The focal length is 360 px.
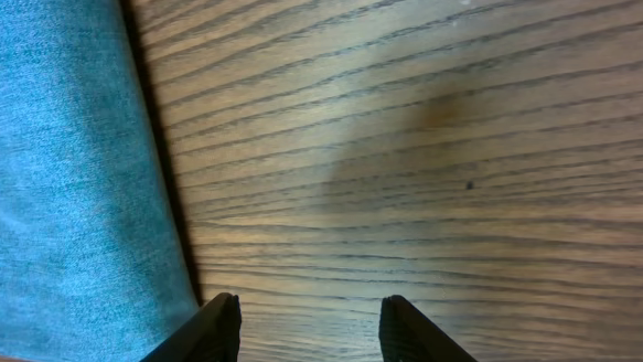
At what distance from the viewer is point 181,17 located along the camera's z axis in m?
0.153

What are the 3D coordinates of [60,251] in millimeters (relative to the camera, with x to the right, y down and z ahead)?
(-120, 32, 158)

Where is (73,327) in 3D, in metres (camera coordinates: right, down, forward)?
(-0.123, 0.072, 0.171)

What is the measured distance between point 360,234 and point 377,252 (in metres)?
0.011

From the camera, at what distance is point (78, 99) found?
13.9cm

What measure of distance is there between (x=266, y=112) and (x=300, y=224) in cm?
5.4

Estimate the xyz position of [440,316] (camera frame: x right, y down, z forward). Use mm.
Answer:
(54, 62, 165)

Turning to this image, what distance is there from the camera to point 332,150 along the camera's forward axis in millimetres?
155

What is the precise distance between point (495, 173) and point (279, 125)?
91mm

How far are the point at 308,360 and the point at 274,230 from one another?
7.5 cm

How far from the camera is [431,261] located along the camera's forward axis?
0.159 metres

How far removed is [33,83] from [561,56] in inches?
7.79

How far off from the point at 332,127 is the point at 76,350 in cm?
17.1

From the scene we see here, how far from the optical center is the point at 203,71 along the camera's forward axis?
157 millimetres

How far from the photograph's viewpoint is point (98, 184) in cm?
14.7

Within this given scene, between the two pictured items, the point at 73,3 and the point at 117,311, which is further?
the point at 117,311

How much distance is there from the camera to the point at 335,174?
0.517ft

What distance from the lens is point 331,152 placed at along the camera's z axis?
0.155 metres

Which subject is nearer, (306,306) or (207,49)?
(207,49)

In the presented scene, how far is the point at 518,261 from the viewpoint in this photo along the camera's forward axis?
0.151m

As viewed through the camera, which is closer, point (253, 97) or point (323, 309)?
point (253, 97)
